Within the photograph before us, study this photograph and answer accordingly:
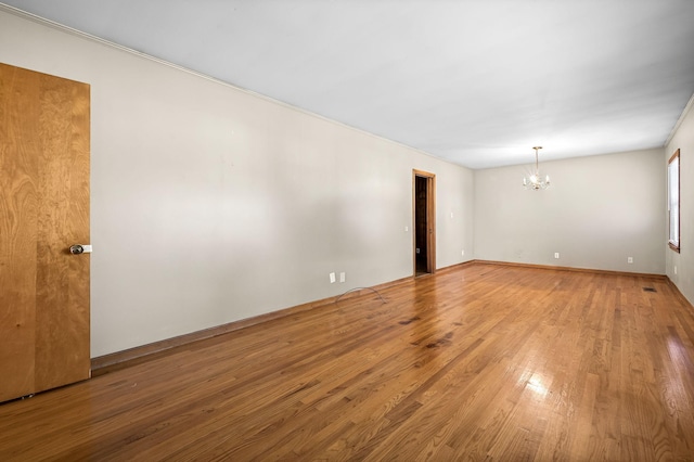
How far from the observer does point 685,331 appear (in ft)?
9.91

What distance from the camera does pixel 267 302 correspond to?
343 cm

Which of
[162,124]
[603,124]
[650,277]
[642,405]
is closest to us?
[642,405]

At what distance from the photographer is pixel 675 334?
2945 mm

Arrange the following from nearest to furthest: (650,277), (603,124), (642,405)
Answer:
(642,405) → (603,124) → (650,277)

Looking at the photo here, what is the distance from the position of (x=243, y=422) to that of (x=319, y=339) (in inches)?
48.6

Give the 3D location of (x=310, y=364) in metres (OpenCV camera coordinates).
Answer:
(-0.28, 1.03, 2.39)

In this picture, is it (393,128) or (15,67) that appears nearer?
(15,67)

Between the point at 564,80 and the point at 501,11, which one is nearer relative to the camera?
the point at 501,11

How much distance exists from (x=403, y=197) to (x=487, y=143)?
1.74m

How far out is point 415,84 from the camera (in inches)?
122

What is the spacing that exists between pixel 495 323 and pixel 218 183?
10.4ft

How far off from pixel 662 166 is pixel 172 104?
315 inches

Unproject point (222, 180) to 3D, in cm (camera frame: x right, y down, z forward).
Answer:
(-122, -50, 307)

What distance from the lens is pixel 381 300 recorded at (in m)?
4.30

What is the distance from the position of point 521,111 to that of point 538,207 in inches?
164

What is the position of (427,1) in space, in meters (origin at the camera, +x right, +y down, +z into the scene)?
(0.50, -1.42, 1.92)

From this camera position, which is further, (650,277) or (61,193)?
(650,277)

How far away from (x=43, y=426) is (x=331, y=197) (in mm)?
3266

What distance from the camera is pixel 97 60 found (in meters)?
2.36

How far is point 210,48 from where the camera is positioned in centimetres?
247

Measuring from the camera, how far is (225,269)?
10.1ft

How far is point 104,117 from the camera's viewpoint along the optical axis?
2381 mm
